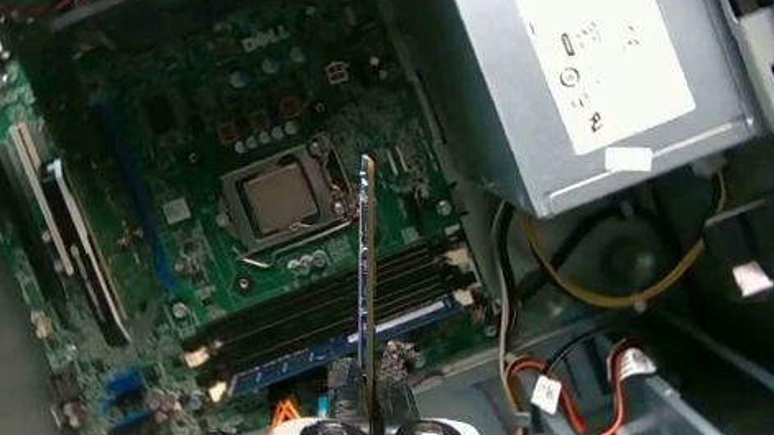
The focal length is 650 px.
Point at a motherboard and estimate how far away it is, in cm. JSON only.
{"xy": [166, 183], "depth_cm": 36.1}
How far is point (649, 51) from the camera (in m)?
0.213
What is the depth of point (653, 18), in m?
0.213
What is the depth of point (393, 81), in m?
0.358
